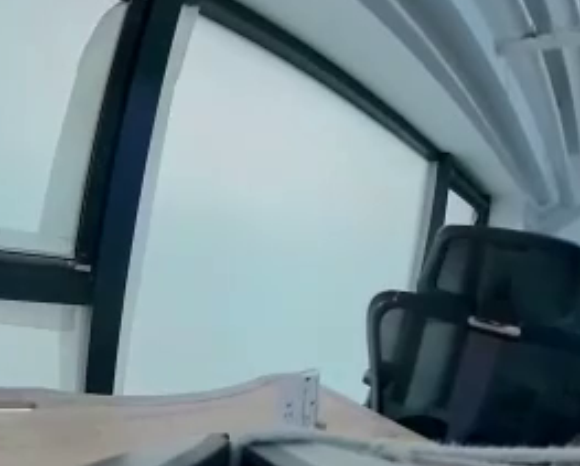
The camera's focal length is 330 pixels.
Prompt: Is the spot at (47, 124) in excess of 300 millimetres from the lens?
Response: Yes

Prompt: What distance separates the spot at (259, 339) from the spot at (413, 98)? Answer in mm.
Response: 1138 millimetres

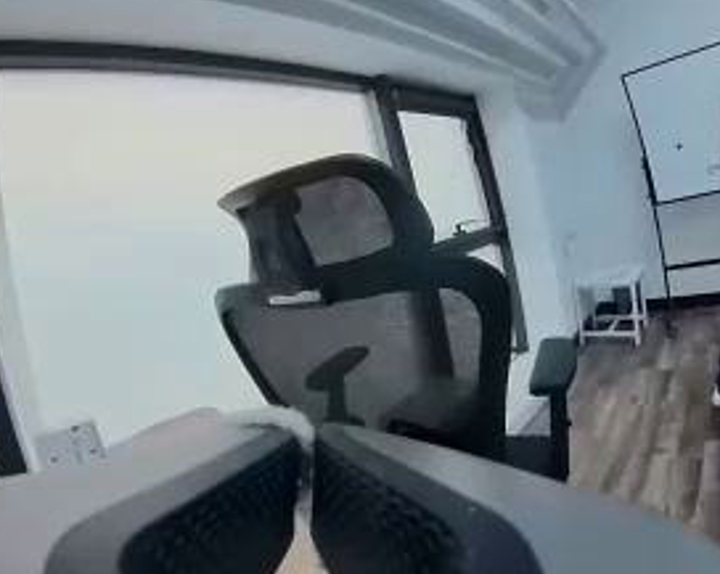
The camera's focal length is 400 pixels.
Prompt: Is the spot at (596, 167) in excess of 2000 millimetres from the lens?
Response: Yes

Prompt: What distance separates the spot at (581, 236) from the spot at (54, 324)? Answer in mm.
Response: 3053 millimetres

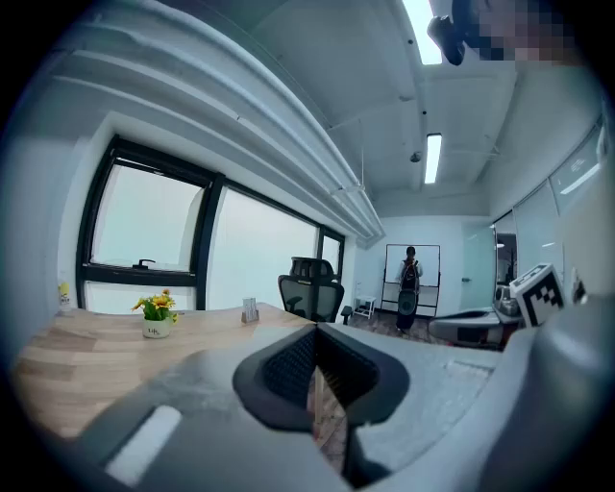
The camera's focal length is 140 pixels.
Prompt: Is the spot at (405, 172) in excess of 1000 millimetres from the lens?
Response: Yes

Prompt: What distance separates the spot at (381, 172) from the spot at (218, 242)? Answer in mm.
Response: 3197 millimetres

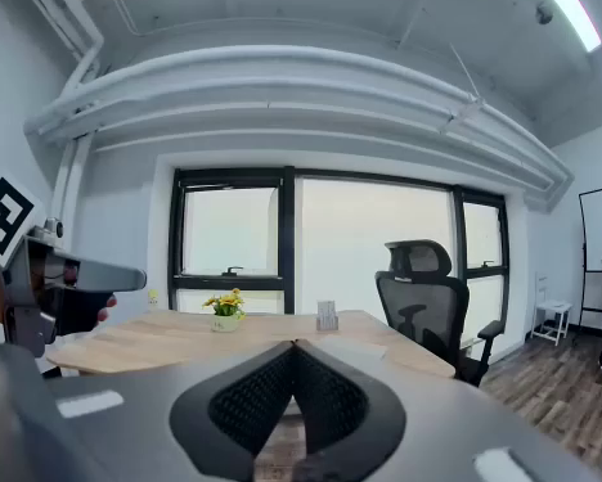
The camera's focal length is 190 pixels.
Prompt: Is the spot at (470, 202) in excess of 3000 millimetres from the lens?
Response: No

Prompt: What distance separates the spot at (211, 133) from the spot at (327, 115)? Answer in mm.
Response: 788 millimetres

